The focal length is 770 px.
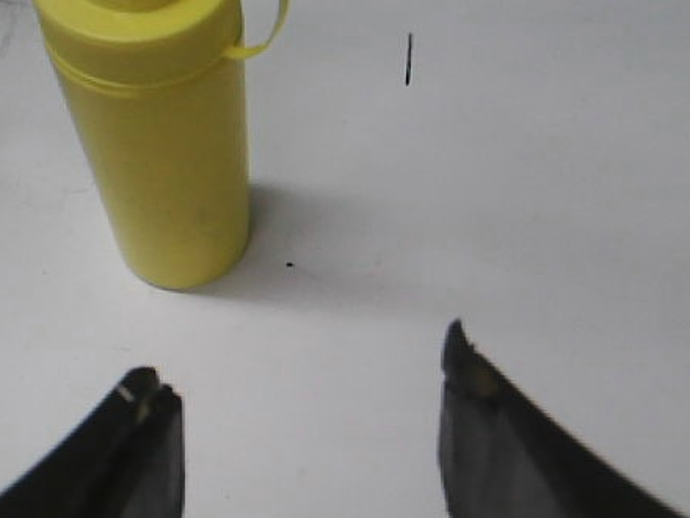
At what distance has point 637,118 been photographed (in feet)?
1.384

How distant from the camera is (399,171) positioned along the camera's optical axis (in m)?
0.394

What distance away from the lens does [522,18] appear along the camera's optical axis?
450 millimetres

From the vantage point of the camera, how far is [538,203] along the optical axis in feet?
1.284

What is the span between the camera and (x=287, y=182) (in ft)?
1.263

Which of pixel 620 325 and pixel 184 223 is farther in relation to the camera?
pixel 620 325

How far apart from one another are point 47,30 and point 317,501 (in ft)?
0.672

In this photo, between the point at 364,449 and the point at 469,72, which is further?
the point at 469,72

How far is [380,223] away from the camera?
379 millimetres

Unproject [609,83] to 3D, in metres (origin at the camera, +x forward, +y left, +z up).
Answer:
(0.432, -0.144, 0.096)

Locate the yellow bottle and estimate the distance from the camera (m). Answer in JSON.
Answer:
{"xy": [160, 115], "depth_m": 0.235}

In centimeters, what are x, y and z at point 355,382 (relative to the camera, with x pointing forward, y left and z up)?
(34.1, -0.4, -5.3)

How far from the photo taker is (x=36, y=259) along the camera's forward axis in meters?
0.351

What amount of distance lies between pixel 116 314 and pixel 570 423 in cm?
20.2

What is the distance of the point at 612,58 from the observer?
1.445 feet

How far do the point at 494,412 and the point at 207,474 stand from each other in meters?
0.243

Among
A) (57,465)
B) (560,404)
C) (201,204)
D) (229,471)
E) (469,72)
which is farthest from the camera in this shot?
(469,72)

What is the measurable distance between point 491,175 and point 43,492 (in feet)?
1.123
